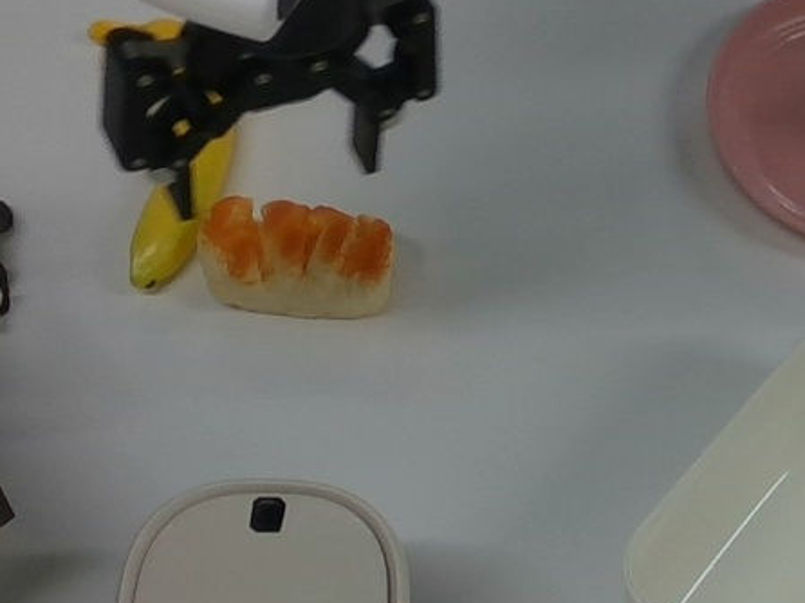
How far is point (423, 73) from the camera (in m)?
0.727
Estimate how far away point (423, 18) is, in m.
0.696
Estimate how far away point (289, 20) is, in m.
0.628
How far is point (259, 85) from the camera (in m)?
0.674
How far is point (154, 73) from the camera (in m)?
0.651
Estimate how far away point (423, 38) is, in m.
0.709
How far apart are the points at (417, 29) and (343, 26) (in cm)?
6.2
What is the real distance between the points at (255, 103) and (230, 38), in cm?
5.9
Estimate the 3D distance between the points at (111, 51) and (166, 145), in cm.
5.0
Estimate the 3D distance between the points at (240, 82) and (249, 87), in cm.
0.4
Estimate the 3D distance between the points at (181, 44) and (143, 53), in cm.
1.7
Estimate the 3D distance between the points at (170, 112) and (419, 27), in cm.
11.5
